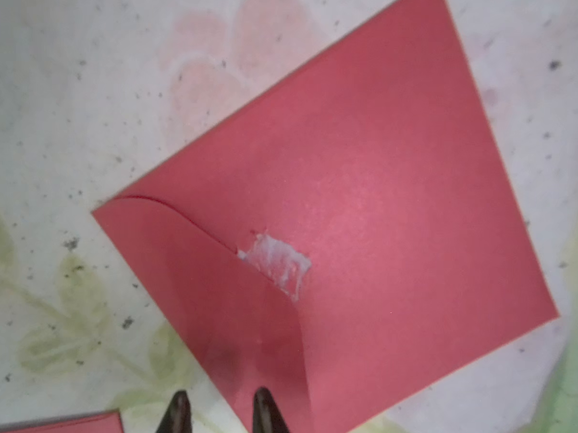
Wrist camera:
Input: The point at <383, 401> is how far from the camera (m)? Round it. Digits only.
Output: 0.12
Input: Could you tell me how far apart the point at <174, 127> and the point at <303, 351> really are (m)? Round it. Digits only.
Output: 0.08
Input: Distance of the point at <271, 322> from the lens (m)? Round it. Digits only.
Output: 0.10
